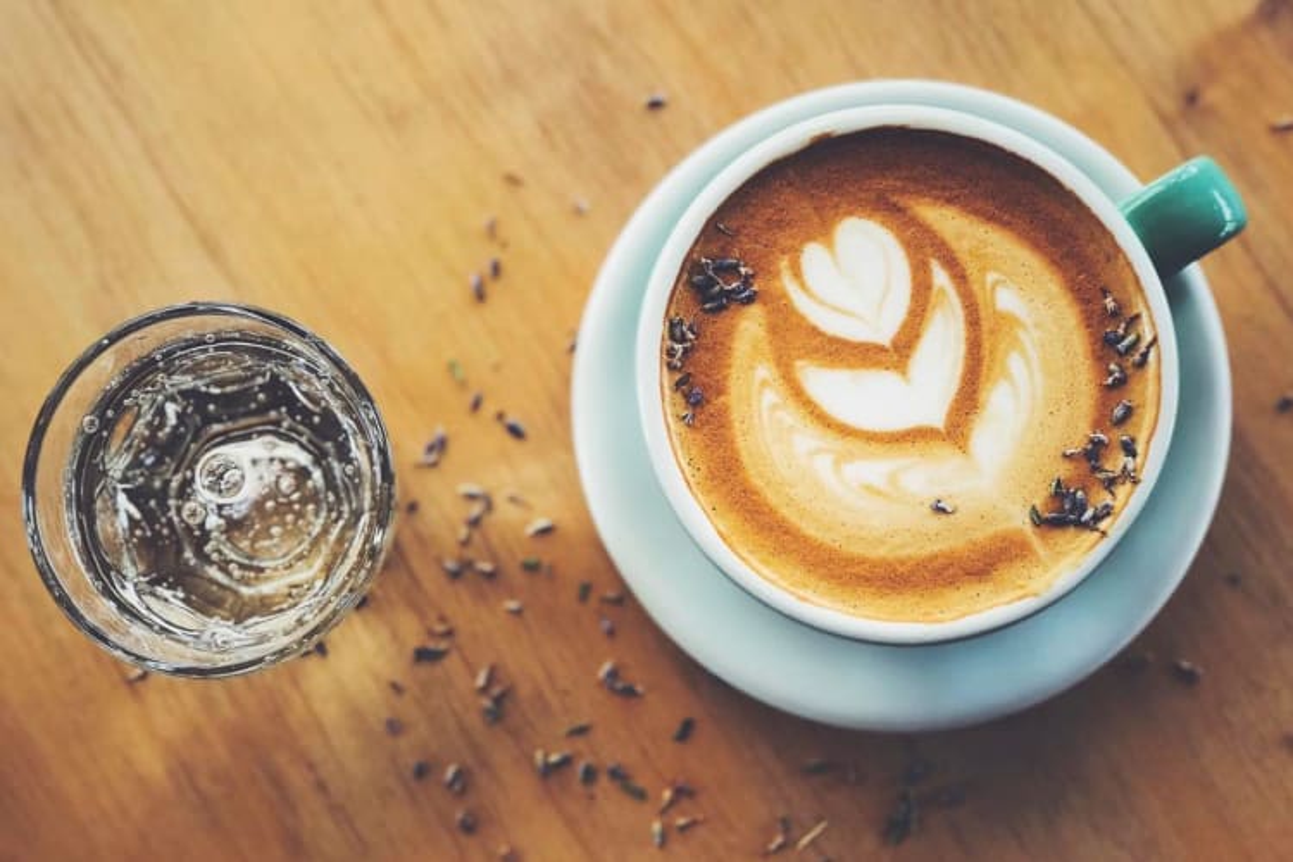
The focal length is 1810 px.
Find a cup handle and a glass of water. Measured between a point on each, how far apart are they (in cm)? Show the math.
Cup handle: at (1185, 214), depth ≈ 34.4 cm
Glass of water: at (209, 488), depth ≈ 40.6 cm
Offset in the image plane ≈ 20.8 cm
Depth offset = 40.6 - 34.4 = 6.2 cm
Total distance = √(offset in the image plane² + depth offset²) = √(20.8² + 6.2²) = 21.7 cm
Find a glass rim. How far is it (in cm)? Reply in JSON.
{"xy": [54, 407], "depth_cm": 37.5}
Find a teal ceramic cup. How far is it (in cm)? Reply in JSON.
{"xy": [1131, 224], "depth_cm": 35.0}
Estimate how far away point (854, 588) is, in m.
0.354
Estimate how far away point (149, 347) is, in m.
0.386
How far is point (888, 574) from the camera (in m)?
0.354
